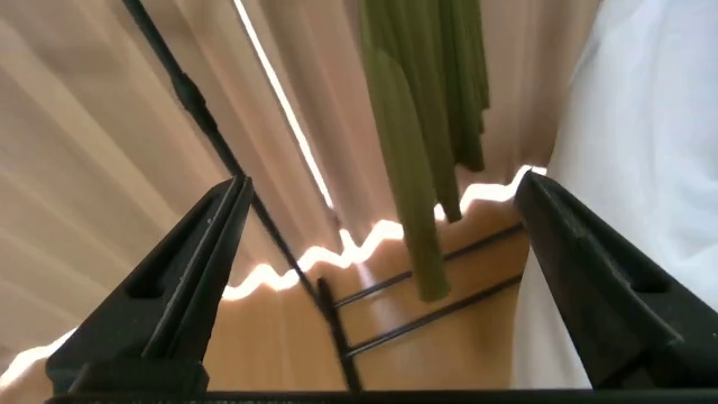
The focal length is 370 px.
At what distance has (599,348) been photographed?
106mm

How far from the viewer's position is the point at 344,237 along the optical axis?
122.3 cm

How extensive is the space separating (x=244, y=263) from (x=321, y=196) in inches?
15.52

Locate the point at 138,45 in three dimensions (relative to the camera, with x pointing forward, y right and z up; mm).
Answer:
(696, -414, 294)

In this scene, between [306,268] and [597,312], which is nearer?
[597,312]

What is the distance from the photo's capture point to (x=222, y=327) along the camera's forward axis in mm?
1227

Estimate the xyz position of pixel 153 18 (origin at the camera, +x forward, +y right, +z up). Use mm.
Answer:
(697, -387, 347)

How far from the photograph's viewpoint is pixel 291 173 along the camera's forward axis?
1.018 meters

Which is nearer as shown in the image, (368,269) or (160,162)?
(160,162)

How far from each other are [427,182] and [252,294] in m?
0.920

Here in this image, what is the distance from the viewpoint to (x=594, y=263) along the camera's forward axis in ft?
0.364

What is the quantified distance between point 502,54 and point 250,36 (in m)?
0.601

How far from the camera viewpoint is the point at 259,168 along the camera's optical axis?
102.2 centimetres

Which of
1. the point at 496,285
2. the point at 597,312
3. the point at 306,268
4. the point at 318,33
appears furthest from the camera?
the point at 306,268

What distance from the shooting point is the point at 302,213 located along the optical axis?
1.157 meters

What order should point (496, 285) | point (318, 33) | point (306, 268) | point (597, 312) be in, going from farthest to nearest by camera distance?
point (306, 268) > point (496, 285) > point (318, 33) > point (597, 312)

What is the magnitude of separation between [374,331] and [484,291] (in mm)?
337

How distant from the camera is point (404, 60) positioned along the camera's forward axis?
46.6 cm

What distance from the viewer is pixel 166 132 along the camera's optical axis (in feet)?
2.857

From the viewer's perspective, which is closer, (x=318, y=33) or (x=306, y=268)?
(x=318, y=33)

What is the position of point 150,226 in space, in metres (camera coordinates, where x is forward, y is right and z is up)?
(1.043, -0.585, -0.077)

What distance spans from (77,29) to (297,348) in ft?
3.105

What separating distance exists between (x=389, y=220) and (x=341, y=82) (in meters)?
0.534
